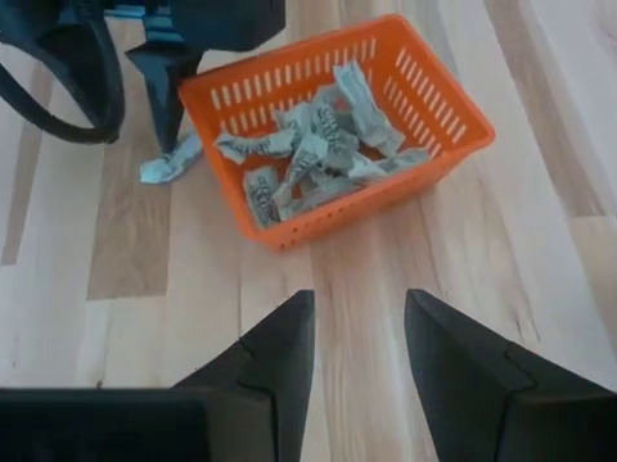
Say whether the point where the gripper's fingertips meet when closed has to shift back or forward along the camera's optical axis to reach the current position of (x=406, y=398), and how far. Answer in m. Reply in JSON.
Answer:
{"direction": "forward", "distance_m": 0.117}

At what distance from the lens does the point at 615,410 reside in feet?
0.129

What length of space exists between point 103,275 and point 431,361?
221 millimetres

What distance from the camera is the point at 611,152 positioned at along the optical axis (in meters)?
0.299

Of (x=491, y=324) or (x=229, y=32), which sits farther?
(x=491, y=324)

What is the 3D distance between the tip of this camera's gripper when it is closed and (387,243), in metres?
0.160

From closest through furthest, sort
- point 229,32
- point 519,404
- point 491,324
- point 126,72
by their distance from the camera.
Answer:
point 519,404, point 229,32, point 491,324, point 126,72

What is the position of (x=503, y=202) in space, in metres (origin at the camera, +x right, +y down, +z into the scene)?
(0.132, -0.020, 0.279)

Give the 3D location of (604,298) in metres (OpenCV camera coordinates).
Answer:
(0.184, 0.042, 0.252)

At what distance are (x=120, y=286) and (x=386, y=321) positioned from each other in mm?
157

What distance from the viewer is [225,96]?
0.852 feet

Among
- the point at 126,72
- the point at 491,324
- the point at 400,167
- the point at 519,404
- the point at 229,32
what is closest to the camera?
the point at 519,404

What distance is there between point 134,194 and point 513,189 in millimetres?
254

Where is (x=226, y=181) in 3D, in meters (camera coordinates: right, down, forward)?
(-0.041, -0.025, 0.215)

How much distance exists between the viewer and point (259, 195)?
10.23 inches

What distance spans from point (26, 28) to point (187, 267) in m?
0.147

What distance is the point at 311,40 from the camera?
258mm

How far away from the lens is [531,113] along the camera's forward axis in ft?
1.023

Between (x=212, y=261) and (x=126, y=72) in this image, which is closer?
(x=212, y=261)

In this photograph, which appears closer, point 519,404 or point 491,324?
point 519,404

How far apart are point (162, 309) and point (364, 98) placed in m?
0.179

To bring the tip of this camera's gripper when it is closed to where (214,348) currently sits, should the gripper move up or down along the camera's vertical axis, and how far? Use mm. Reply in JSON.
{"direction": "down", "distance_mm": 46}

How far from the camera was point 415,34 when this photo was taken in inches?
10.33

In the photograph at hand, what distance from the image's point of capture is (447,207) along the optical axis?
276 millimetres

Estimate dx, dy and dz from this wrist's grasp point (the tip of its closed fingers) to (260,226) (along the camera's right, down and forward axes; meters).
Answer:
(-0.043, -0.022, 0.144)

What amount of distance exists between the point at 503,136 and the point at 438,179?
7.5 centimetres

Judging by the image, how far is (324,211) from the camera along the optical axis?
0.212m
